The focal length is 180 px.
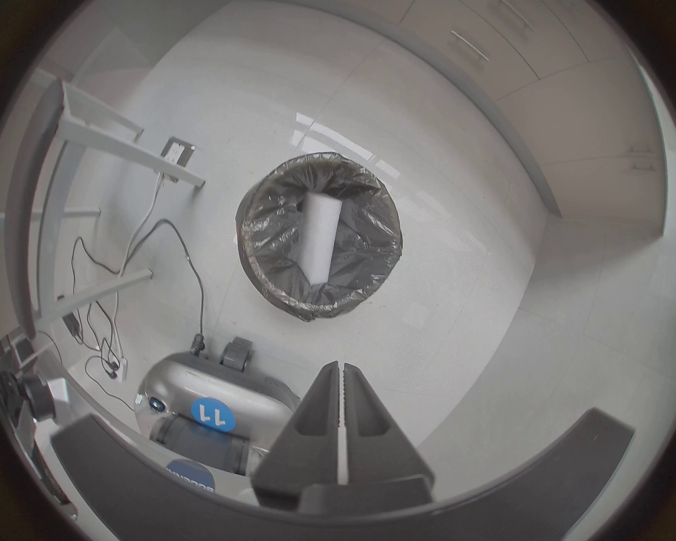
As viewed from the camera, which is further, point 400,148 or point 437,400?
point 437,400

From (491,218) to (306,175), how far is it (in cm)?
76.4

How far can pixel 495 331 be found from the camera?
0.742 metres

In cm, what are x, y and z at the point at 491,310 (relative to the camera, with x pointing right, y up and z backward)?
(72.9, -18.9, -69.9)

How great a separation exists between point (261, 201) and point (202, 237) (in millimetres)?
335

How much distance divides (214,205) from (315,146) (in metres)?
0.323

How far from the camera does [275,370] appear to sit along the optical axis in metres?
0.553

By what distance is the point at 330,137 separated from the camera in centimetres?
44.6

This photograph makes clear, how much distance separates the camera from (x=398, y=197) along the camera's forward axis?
0.515m

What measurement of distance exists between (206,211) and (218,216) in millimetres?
39

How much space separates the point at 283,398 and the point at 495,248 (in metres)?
0.923

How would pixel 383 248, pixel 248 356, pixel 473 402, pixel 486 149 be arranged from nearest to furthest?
pixel 383 248
pixel 248 356
pixel 486 149
pixel 473 402

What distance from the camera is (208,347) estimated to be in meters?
0.496

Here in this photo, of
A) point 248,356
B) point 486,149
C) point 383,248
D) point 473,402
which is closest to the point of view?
point 383,248

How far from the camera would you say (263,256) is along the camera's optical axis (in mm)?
256

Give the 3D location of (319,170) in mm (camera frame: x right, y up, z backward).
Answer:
(-28, 151, -254)

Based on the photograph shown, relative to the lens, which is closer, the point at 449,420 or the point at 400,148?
the point at 400,148

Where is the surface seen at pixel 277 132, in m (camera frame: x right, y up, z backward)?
(-0.168, 0.383, -0.417)

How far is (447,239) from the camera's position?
1.885ft

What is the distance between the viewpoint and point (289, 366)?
560mm

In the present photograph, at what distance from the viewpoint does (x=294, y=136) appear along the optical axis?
42.8 cm

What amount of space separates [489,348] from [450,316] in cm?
44.3
